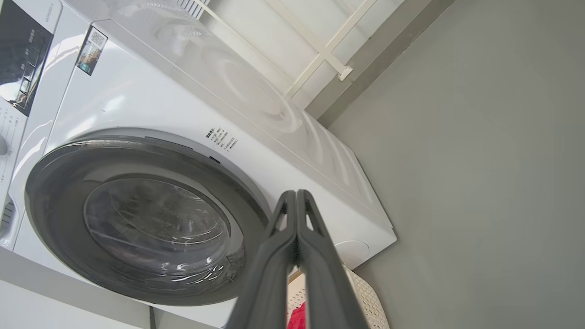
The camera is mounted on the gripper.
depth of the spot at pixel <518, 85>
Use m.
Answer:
About 0.609 m.
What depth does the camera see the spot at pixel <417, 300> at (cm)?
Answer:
Estimated at 50.6 cm.
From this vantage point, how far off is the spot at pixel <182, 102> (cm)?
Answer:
The camera is 40.2 cm from the spot at pixel <182, 102>.
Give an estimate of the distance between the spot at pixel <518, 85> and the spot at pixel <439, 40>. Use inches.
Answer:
I get 19.0 in.
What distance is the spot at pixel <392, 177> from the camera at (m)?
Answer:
It's roughly 0.773 m from the lens.
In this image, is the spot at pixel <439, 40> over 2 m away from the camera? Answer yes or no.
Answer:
no
